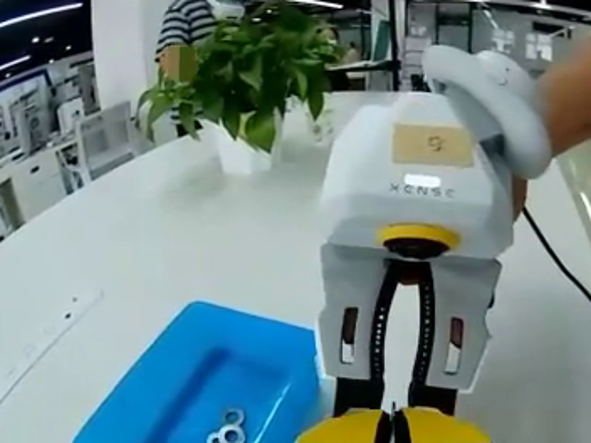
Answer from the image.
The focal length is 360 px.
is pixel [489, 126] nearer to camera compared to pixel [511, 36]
Yep

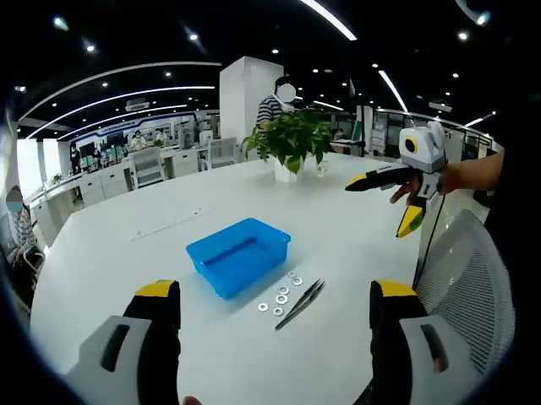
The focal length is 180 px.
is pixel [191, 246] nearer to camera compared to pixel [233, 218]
Yep

